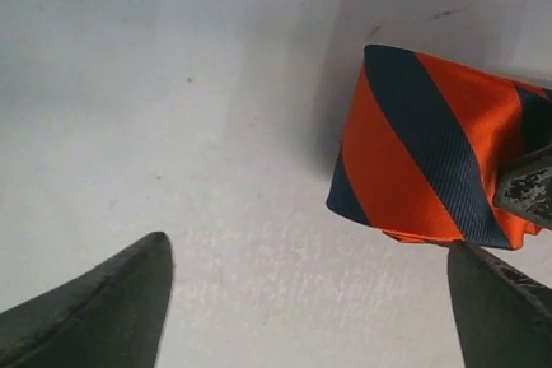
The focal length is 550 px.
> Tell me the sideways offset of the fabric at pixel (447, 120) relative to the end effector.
4.7 centimetres right
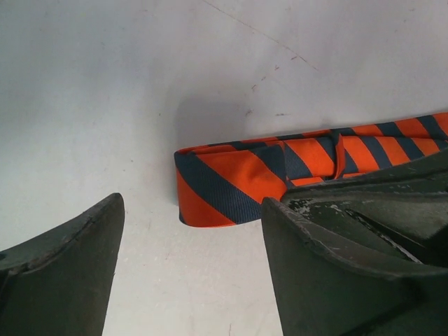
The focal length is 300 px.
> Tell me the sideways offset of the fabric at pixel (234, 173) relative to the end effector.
2.7 centimetres right
